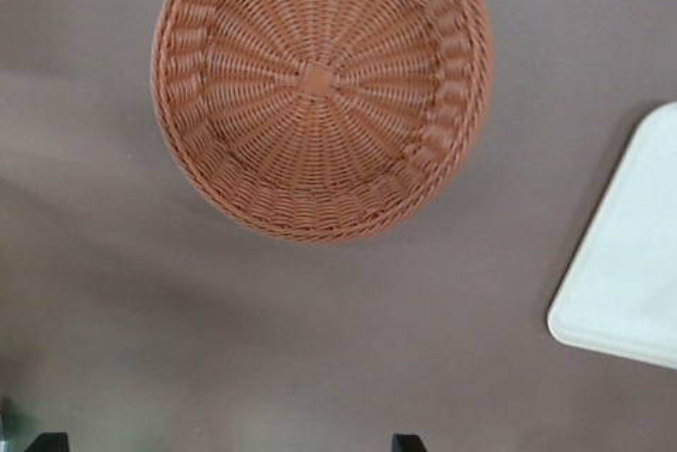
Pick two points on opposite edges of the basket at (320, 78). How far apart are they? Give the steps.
Physical size ~ 29.1 cm
Edges: (151, 82), (489, 82)
Size in the image = 489 - 151 = 338 px
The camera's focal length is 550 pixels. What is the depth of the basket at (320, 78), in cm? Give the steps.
Depth = focal length * physical size / size in the image = 550 * 29.1 / 338 = 47.4 cm
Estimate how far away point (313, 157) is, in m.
0.54
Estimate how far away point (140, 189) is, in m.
0.58
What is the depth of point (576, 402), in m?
0.64
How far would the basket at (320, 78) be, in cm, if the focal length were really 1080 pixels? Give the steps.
Depth = focal length * physical size / size in the image = 1080 * 29.1 / 338 = 93.0 cm
